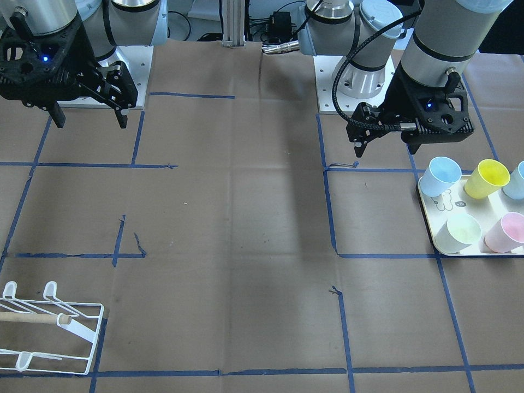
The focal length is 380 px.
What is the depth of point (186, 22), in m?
2.29
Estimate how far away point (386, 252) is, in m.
0.88
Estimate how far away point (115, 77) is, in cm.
48.6
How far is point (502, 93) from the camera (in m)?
1.16
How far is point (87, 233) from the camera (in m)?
0.86
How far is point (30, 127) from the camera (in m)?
1.00
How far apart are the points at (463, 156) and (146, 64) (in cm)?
94.1
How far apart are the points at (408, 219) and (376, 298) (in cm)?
21.9
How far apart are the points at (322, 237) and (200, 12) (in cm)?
194.2
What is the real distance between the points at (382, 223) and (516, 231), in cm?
29.5
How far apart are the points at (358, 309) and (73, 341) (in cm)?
57.9
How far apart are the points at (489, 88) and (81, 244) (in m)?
1.23
